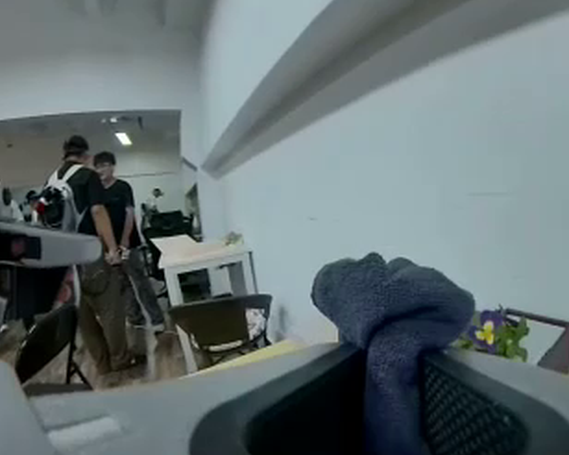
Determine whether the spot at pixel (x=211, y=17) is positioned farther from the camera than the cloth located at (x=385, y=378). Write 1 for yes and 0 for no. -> 1
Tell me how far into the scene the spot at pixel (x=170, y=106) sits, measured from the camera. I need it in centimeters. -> Approximately 284.7cm.
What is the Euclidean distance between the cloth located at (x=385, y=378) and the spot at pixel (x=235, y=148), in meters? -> Approximately 2.037m.
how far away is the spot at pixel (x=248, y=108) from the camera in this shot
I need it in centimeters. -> Approximately 118.1cm.
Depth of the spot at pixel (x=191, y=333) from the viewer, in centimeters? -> Approximately 138.4cm.
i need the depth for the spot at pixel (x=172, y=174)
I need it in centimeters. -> Approximately 435.5cm.
